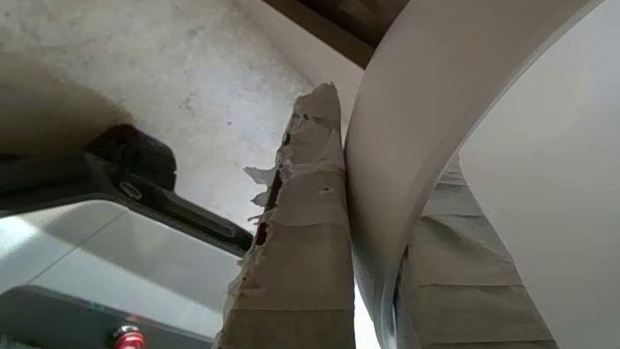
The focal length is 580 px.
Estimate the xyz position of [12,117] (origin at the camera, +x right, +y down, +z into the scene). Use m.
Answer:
(-0.319, -0.062, 0.612)

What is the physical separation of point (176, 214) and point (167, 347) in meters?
0.141

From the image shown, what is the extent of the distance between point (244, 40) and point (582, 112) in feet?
2.016

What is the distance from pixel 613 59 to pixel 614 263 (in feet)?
0.174

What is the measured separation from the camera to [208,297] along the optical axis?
1.794 feet

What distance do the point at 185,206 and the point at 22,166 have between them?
142 millimetres

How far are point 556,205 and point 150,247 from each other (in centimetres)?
39.1

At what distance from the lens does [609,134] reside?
140 millimetres

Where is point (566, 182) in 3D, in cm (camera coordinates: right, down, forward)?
(6.5, 0.2, 14.6)

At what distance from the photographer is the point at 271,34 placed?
0.640 metres

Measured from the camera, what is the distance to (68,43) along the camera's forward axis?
0.603 meters

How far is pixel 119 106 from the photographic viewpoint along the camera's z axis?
2.196 feet

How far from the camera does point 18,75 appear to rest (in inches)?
23.34

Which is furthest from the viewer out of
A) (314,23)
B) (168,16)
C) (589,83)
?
(168,16)

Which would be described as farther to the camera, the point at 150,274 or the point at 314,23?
the point at 150,274

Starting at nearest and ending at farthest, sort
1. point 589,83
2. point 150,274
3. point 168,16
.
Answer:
point 589,83 < point 150,274 < point 168,16

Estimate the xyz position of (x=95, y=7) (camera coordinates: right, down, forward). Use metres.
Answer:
(-0.227, -0.177, 0.598)

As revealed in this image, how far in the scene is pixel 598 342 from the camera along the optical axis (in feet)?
0.479

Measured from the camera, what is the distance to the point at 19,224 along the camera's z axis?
0.415m

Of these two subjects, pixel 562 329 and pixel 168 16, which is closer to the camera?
pixel 562 329

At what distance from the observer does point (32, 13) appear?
0.569m

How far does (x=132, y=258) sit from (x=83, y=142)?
249mm

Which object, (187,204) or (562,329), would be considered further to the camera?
(187,204)
